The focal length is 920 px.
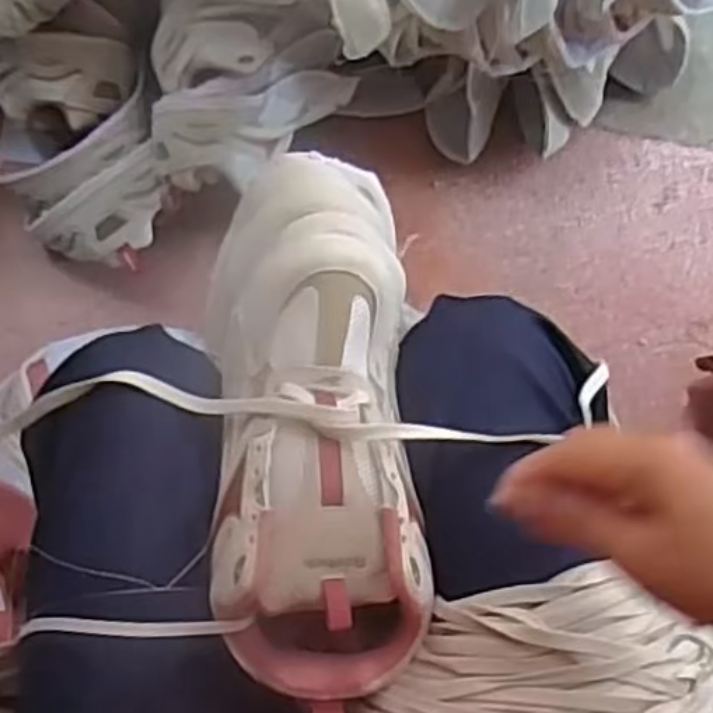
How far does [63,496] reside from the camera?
1.534 ft

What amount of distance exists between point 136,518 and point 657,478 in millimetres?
243

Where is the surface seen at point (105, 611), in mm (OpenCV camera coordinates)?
(-123, 125, 436)

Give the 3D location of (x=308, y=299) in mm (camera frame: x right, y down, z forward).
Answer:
(-24, -27, 457)

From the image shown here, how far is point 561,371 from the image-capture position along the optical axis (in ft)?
1.670

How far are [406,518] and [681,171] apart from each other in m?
0.712

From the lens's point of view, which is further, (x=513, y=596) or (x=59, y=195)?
(x=59, y=195)

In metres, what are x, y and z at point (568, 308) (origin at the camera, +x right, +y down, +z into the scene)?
(0.216, -0.045, 0.967)

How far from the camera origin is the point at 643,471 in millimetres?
343

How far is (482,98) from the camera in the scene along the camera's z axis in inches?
38.14

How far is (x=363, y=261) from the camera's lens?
1.548 ft

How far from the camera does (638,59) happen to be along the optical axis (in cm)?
105.0

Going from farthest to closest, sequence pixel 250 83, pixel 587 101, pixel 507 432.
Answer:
pixel 587 101, pixel 250 83, pixel 507 432

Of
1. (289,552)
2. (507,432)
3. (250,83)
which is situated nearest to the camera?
(289,552)

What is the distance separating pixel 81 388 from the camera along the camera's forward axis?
472 mm

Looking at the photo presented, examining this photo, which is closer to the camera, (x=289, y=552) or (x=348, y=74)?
(x=289, y=552)

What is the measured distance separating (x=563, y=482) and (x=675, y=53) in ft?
2.661

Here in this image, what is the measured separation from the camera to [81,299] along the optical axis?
0.958 meters

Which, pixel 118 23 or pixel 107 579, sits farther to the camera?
pixel 118 23

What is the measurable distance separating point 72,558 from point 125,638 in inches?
1.89

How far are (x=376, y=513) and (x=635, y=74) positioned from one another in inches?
30.77

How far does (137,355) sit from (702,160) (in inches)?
29.19

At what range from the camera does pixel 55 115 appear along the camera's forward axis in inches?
35.39
